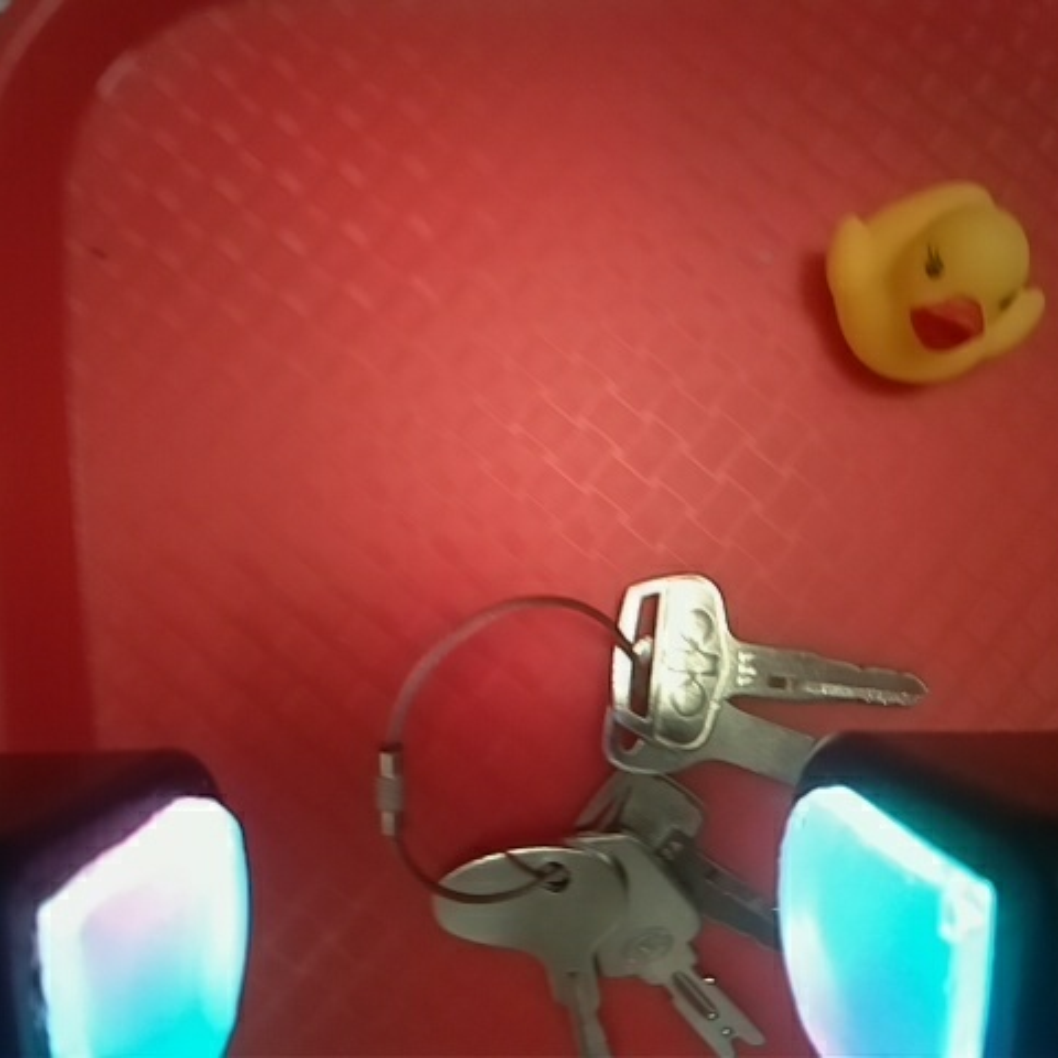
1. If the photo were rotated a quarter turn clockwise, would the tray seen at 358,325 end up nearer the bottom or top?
top
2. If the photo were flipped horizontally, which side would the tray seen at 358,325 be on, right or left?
right
